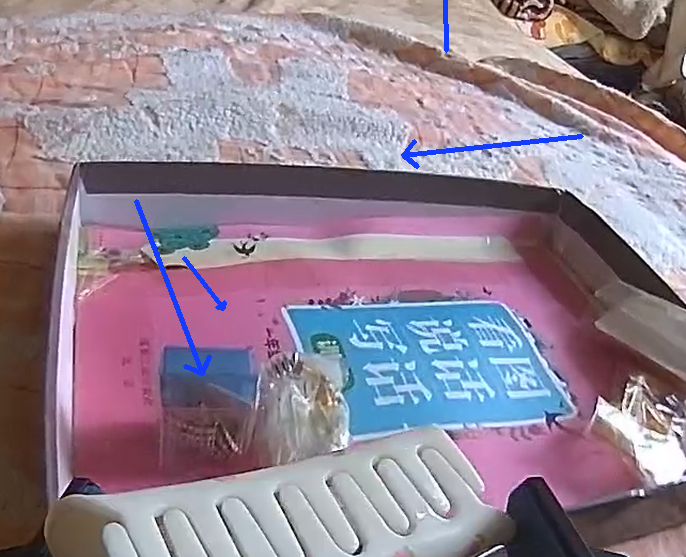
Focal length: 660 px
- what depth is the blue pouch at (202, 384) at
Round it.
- 0.20 meters.
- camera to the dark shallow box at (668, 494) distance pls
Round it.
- 0.21 meters.
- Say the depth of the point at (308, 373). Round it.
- 0.24 meters.
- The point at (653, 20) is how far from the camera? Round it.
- 1.55 meters.
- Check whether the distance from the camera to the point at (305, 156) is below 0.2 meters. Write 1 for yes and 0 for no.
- 0
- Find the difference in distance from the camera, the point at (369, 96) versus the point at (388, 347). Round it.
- 0.31 meters.
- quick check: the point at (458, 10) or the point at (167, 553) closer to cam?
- The point at (167, 553).
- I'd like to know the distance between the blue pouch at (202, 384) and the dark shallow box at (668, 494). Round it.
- 0.17 meters.
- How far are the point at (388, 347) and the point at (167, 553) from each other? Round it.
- 0.22 meters.
